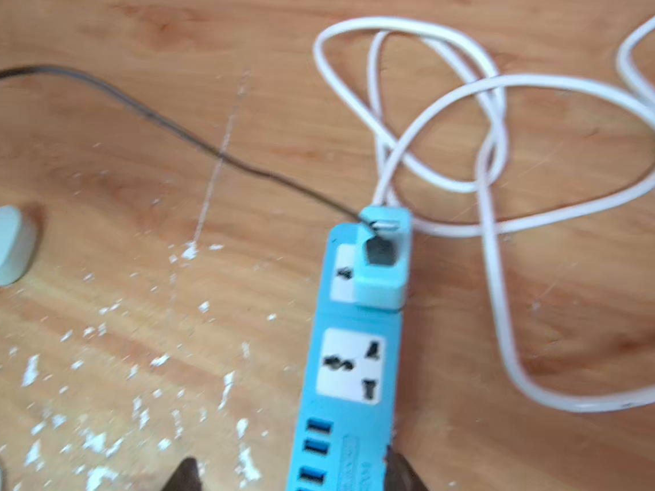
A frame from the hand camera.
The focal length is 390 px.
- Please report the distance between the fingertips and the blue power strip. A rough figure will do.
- Around 113 mm, I'd say.
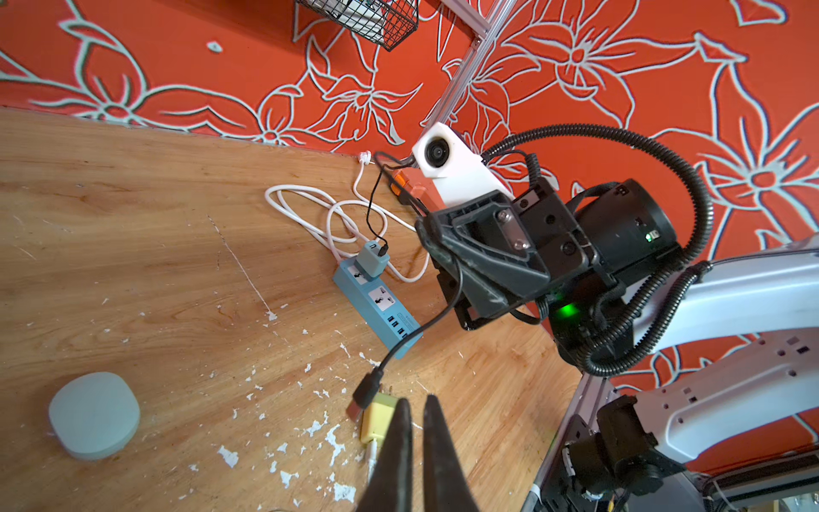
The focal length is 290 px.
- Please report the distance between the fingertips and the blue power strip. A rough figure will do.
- Around 328 mm, I'd say.
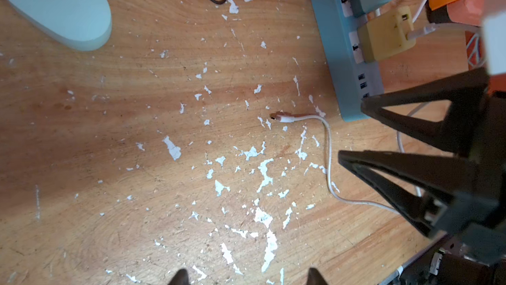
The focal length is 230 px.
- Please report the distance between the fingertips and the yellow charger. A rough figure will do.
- Around 264 mm, I'd say.
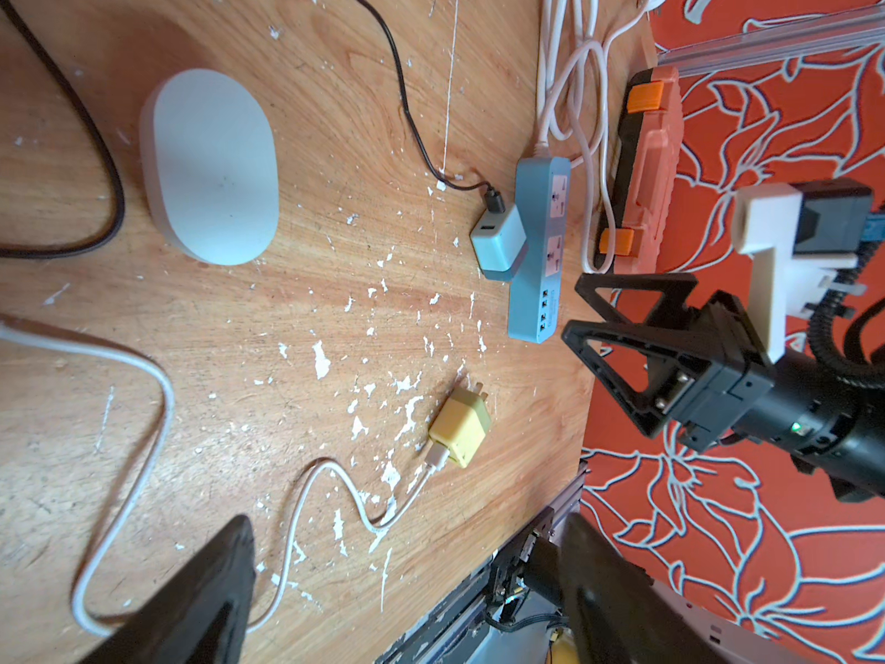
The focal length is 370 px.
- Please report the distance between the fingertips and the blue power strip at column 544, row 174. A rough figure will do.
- Around 301 mm, I'd say.
